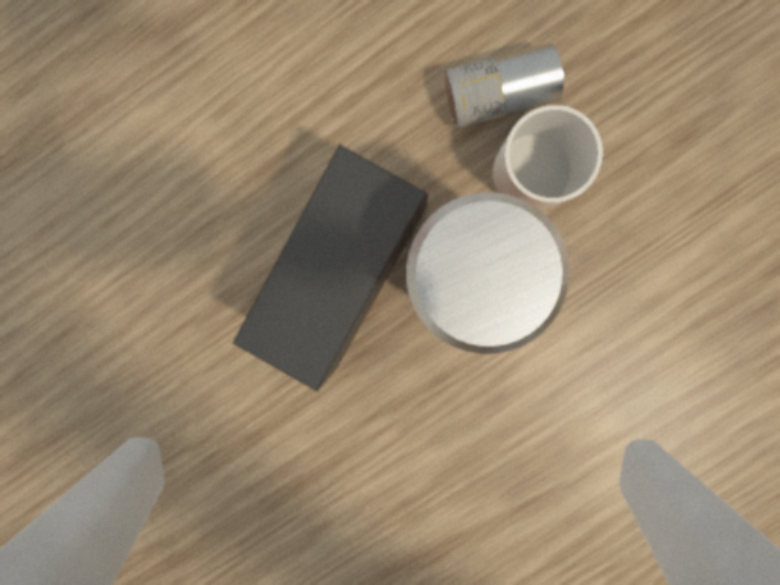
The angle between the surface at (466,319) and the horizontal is 0 deg.
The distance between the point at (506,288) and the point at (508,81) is 142mm.
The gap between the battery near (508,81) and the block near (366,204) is 47mm.
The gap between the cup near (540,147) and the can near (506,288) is 14mm.
